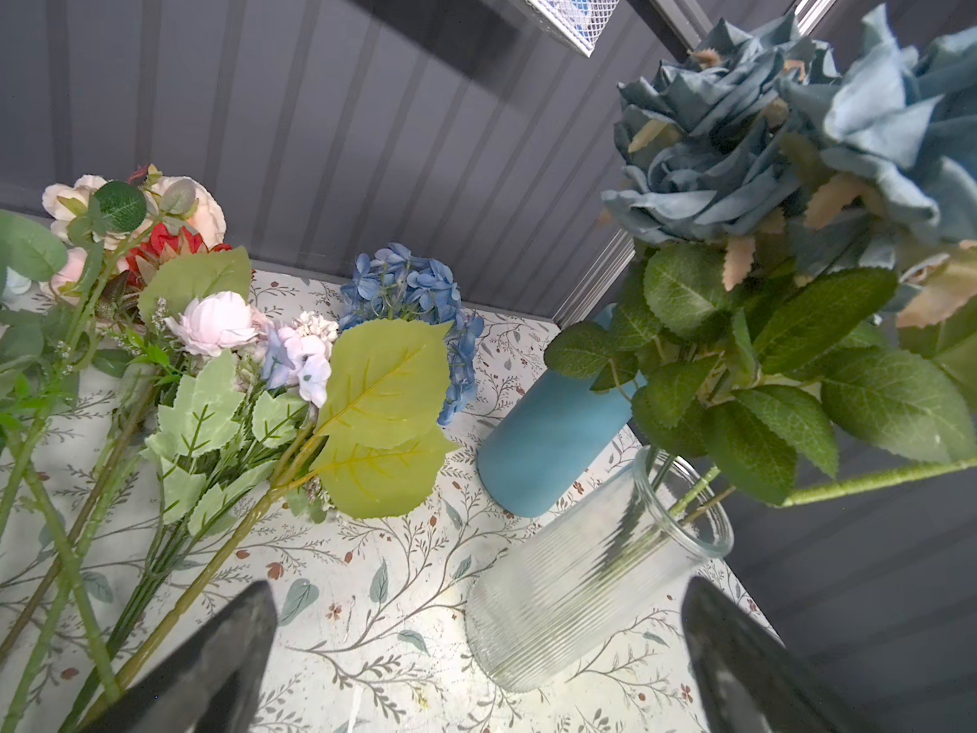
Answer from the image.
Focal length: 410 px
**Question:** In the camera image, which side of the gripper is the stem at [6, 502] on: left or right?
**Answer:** left

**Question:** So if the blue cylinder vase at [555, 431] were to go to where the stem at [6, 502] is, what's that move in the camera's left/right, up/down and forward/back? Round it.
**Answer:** 32 centimeters left; 1 centimeter down; 16 centimeters back

